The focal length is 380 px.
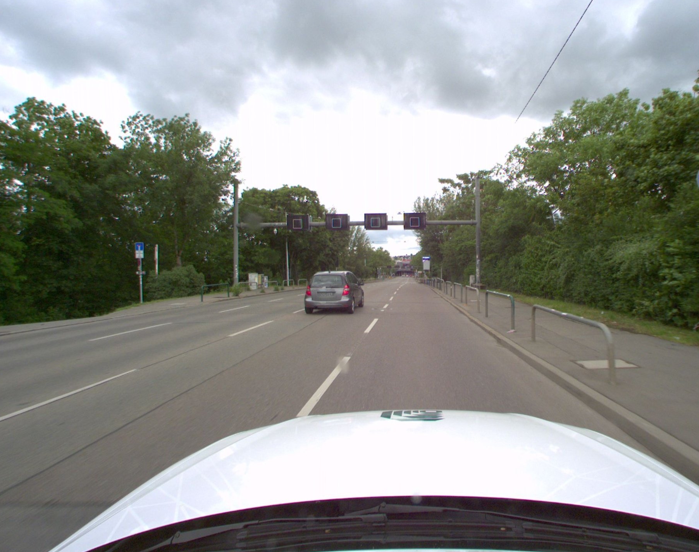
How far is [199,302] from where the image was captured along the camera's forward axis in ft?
71.2

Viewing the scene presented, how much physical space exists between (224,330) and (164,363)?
11.9 ft

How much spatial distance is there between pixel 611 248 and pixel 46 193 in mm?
30767

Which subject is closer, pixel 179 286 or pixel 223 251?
pixel 179 286

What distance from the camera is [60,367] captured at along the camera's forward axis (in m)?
7.15

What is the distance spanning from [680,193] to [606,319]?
3617 millimetres

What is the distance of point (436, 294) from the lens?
989 inches

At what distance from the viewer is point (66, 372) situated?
6695 mm

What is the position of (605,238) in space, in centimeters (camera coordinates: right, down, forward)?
(821, -118, 1087)

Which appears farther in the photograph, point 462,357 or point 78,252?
point 78,252

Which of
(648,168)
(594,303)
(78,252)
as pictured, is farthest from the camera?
(78,252)

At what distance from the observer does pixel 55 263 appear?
30.6 meters

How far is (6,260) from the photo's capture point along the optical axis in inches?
966

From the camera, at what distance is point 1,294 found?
94.1ft

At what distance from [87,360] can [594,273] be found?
1380 cm

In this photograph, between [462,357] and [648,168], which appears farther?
[648,168]

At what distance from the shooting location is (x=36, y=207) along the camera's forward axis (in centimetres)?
2508

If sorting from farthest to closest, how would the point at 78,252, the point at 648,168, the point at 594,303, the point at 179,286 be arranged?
the point at 78,252, the point at 179,286, the point at 594,303, the point at 648,168

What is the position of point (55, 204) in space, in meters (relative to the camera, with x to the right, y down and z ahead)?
(-17.50, -4.36, 25.92)

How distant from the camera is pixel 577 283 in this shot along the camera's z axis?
43.2 feet

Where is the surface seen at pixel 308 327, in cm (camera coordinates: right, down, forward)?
(-104, 142, 1084)

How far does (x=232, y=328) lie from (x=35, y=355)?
12.9 feet

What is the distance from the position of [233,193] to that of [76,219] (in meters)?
10.6
